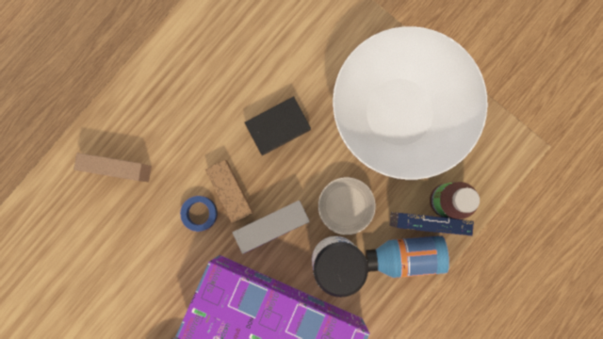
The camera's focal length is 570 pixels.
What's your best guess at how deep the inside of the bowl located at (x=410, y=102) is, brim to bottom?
78 millimetres.
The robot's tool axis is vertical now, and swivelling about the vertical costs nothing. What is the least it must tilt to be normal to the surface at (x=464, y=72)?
65°.
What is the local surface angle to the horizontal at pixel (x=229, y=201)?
0°.
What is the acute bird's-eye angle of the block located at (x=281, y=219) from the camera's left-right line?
26°.
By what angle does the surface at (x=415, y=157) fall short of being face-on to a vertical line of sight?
46°.
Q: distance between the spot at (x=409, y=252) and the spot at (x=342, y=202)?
116 millimetres.
